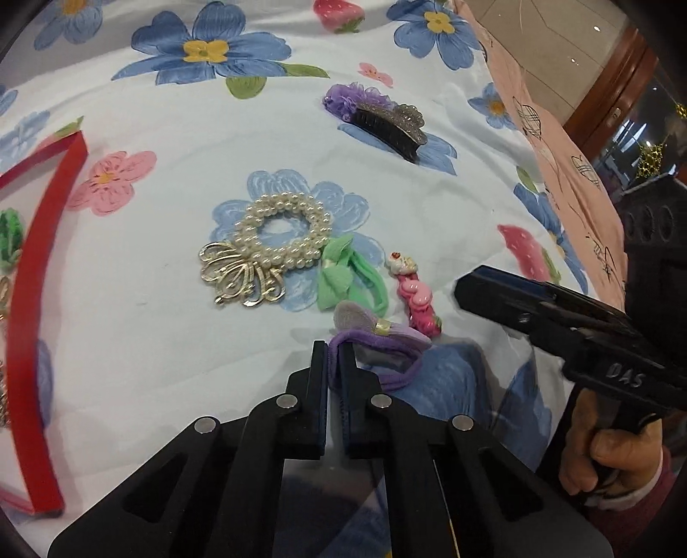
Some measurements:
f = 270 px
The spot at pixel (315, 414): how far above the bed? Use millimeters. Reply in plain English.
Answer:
Relative to the bed, the height of the spot at pixel (315, 414) is 42 mm.
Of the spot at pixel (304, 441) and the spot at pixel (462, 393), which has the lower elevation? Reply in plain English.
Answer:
The one that's lower is the spot at pixel (462, 393).
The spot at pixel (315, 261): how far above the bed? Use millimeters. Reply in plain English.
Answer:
Measured up from the bed, the spot at pixel (315, 261) is at 0 mm.
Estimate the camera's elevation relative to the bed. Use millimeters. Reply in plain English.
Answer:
The camera is 127 mm above the bed.
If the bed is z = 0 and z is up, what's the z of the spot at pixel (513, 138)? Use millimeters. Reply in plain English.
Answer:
Relative to the bed, the height of the spot at pixel (513, 138) is 38 mm.
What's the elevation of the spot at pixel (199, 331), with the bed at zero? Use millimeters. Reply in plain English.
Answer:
Measured up from the bed, the spot at pixel (199, 331) is at 0 mm.
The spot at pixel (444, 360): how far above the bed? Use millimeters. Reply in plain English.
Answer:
Measured up from the bed, the spot at pixel (444, 360) is at 18 mm.
